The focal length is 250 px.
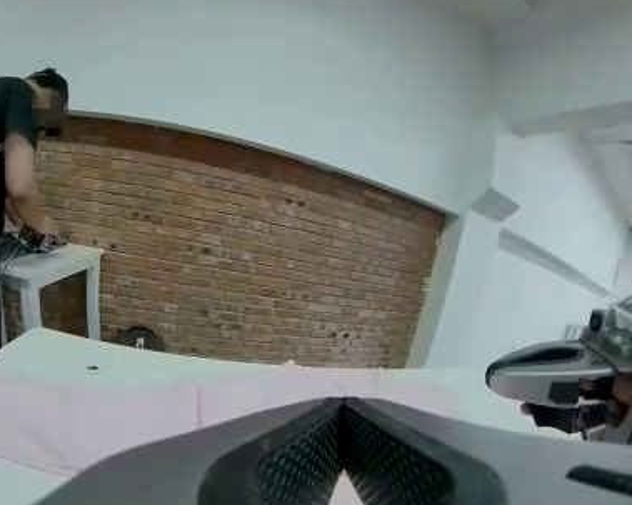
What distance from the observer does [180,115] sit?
3.531ft

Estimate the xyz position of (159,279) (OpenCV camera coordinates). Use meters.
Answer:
(-0.841, 0.128, 1.243)

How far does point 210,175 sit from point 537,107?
2008 millimetres

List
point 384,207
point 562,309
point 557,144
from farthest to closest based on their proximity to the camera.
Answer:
point 562,309 → point 557,144 → point 384,207

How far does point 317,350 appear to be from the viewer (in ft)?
5.108

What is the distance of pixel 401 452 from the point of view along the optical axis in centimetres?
5.9

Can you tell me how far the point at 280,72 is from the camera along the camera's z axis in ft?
3.841

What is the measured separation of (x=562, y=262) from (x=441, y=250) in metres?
2.102

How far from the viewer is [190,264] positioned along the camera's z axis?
4.215 ft

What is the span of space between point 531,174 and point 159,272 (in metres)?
3.013

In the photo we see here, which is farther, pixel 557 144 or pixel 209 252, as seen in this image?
pixel 557 144

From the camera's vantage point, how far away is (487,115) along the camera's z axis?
4.788ft

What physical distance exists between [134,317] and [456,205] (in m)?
2.109

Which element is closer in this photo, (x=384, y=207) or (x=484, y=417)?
(x=484, y=417)

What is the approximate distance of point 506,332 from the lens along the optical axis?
2.168 metres

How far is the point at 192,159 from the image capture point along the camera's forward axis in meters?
1.227

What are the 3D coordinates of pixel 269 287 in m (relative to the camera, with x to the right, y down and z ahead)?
(-0.268, 0.198, 1.421)

